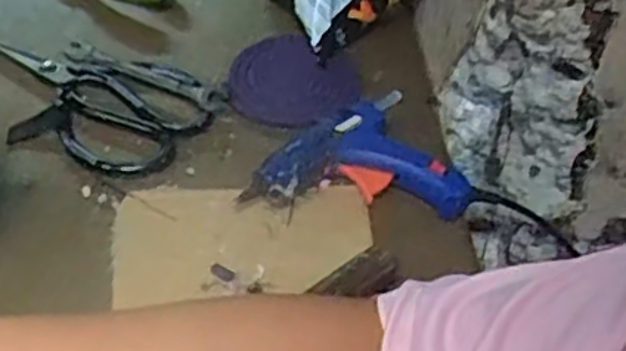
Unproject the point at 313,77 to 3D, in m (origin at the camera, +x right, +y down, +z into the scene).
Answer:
(0.000, -0.071, 0.595)

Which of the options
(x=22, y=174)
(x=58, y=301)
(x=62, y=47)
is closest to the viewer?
(x=58, y=301)

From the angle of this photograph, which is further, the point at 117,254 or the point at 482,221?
the point at 482,221

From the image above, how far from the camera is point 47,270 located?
19.24 inches

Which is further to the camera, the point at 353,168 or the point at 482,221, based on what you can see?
the point at 482,221

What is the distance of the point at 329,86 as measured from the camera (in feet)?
1.926

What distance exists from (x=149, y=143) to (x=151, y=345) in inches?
8.39

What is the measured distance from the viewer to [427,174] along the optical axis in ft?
1.732

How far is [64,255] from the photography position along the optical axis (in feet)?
1.629

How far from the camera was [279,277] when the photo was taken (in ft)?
1.615

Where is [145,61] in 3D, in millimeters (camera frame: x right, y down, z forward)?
(-122, -83, 601)

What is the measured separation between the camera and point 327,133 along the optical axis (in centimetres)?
53.5

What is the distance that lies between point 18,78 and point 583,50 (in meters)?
0.380

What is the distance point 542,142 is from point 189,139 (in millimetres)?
232

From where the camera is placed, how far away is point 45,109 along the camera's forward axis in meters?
0.562

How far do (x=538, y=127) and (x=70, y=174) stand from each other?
0.301 metres

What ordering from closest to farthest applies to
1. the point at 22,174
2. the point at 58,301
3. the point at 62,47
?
the point at 58,301, the point at 22,174, the point at 62,47

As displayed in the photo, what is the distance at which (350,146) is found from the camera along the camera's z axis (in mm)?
537

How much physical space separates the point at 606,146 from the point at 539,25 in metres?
0.103

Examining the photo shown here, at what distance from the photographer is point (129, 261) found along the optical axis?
0.495 m

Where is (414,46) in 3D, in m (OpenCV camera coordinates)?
(0.076, -0.097, 0.625)

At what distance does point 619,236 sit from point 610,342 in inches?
12.32
